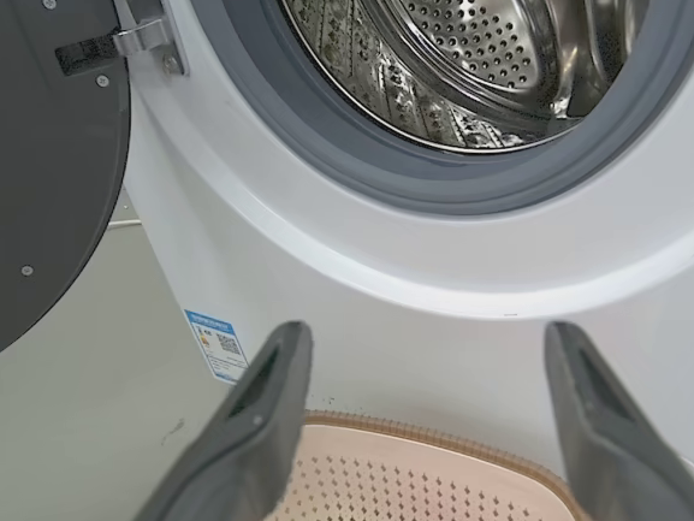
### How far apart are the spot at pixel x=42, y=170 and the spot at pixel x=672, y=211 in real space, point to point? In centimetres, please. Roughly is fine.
42 centimetres

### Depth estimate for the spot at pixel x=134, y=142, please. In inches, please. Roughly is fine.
22 inches

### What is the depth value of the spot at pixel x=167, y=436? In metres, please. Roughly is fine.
0.73 metres

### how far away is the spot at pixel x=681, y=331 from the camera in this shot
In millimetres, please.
368 millimetres

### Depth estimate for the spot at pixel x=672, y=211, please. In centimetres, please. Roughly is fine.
34 centimetres

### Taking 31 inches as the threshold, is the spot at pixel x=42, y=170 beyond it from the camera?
No

